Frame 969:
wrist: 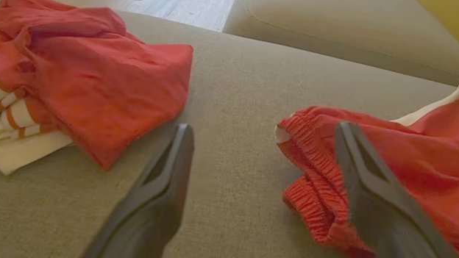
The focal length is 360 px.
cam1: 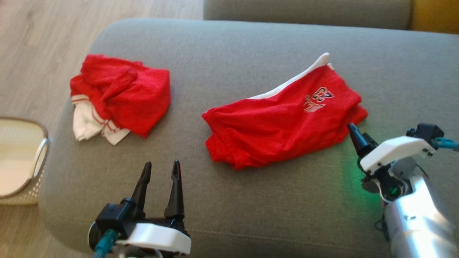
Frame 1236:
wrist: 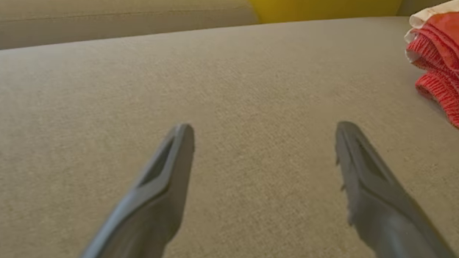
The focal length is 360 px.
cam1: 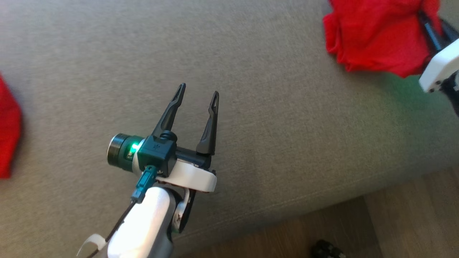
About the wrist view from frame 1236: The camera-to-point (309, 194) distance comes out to 211 millimetres.
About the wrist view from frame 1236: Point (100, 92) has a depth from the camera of 270 millimetres.
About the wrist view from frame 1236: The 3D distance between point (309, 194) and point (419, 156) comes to 102 millimetres.
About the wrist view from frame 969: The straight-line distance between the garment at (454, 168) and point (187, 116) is 225 millimetres.
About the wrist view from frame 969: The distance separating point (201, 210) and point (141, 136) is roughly 82 millimetres.
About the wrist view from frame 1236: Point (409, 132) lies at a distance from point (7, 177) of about 270 millimetres.
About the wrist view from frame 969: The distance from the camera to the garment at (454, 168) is 272 millimetres.
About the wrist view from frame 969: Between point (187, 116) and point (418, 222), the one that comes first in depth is point (418, 222).
